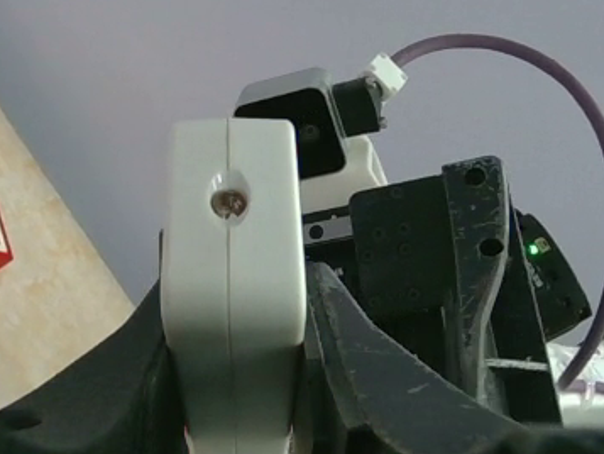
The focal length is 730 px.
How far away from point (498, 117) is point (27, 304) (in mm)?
529

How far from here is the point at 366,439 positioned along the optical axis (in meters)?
0.075

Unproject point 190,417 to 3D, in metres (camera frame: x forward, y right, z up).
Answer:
(0.119, -0.018, -0.031)

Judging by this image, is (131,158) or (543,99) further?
(131,158)

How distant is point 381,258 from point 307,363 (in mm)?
175

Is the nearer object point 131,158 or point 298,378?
point 298,378

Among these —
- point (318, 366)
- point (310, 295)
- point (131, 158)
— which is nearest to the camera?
point (318, 366)

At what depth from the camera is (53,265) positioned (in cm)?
74.5

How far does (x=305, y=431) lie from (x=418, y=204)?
17.6cm

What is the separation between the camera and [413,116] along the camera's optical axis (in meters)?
0.824

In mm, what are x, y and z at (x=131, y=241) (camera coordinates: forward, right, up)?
(884, -210, -17)

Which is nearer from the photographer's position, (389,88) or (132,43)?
(389,88)

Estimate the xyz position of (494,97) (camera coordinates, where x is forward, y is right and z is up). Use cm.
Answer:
(81.0, 21.0, 14.3)

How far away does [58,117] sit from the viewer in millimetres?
868

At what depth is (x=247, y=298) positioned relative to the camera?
3.92 inches

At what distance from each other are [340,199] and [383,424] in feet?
0.778

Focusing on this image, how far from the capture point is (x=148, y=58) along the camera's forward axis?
84.2 cm

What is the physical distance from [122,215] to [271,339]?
0.813 metres

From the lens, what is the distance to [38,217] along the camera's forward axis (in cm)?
76.9

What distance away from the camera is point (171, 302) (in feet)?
0.326

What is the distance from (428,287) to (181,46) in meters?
0.635

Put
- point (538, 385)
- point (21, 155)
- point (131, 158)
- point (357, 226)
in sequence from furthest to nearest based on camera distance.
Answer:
point (131, 158) → point (21, 155) → point (357, 226) → point (538, 385)

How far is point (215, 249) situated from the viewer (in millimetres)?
102
